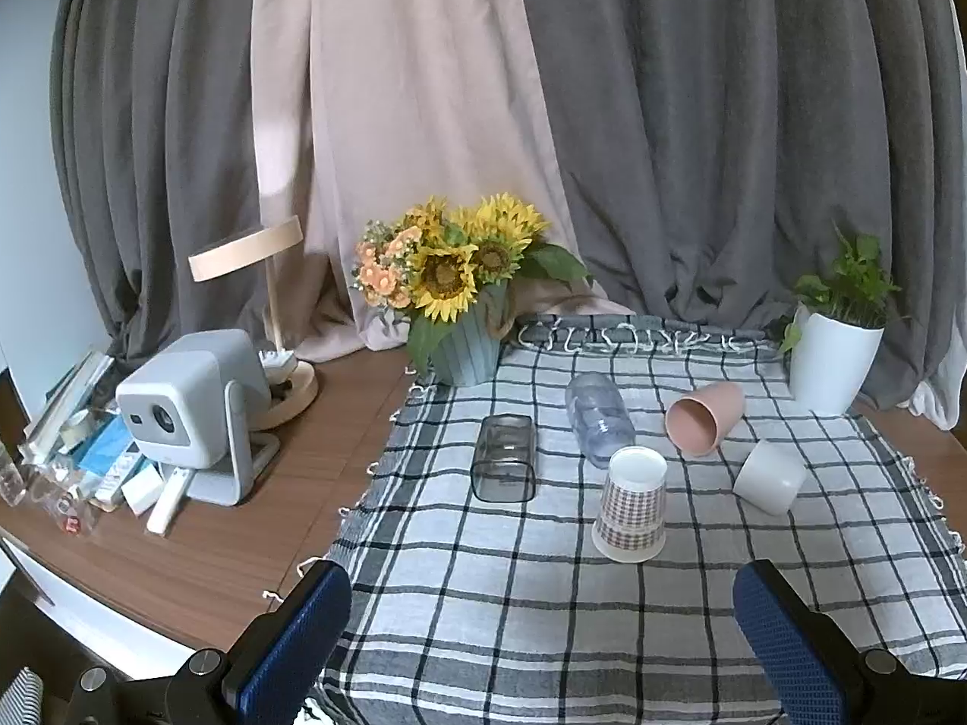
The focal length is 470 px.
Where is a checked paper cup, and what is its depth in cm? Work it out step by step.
Pixel: (630, 505)
Endpoints: (600, 504), (665, 505)
Size in the image = sqrt((665 - 600)**2 + (505 - 504)**2) = 65 px
Real size ~ 5.7 cm
Distance from the camera = focal length * real size / size in the image = 470 * 5.7 / 65 = 41.2 cm
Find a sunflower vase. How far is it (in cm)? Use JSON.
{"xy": [464, 348], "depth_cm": 64.3}
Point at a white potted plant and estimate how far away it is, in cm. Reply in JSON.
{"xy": [837, 364], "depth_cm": 55.1}
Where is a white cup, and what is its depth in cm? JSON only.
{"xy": [768, 476], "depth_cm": 43.5}
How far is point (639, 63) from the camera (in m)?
0.496
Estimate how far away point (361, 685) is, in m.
0.316
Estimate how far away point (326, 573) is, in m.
0.096
